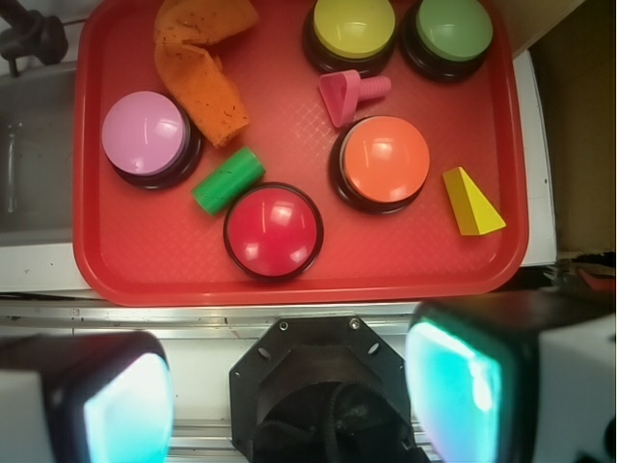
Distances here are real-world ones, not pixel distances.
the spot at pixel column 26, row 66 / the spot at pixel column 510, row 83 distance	19.3 inches
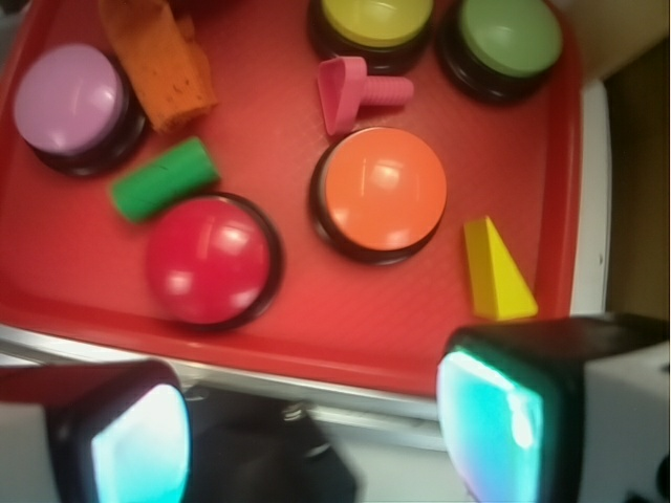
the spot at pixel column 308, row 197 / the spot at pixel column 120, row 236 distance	5.1 inches
